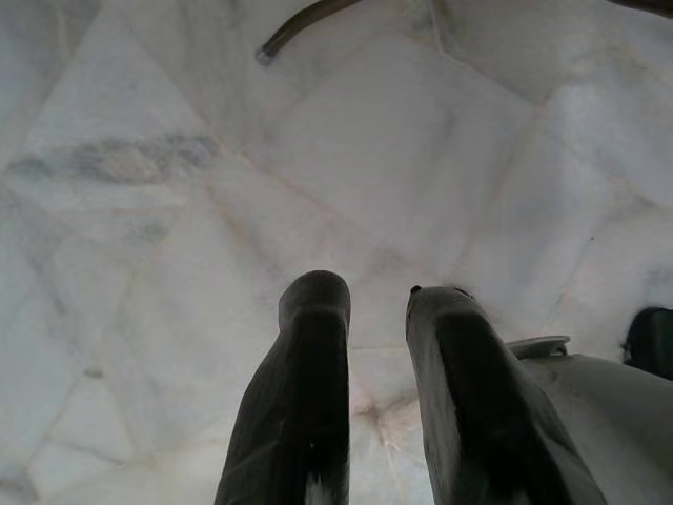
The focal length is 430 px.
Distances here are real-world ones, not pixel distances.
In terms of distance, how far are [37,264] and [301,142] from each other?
0.500m

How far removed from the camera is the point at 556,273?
0.599 meters

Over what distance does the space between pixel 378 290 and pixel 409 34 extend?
0.395 meters

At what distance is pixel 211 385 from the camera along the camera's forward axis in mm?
667

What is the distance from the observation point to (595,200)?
0.595 meters

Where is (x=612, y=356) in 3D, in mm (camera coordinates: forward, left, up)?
(584, -381, -145)

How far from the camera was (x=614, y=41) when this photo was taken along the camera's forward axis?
0.600 m

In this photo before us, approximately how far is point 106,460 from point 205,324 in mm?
284

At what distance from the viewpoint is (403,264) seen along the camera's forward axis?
63.0cm

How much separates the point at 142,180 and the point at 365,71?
1.321 ft

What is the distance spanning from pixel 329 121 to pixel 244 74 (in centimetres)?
16.4

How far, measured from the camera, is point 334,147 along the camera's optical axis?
2.135 ft

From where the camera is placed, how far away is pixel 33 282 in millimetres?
717

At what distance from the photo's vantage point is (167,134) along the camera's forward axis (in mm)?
693

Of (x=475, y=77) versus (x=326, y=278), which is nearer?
(x=326, y=278)

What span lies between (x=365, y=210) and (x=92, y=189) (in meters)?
0.465

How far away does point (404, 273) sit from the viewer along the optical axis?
629 millimetres

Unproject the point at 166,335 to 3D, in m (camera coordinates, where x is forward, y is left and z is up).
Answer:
(0.681, 0.280, -0.134)

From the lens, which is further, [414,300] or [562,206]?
[562,206]

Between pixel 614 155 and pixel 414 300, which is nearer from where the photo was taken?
pixel 414 300

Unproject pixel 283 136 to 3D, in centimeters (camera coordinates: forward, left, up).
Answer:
(66.3, 8.9, 18.2)
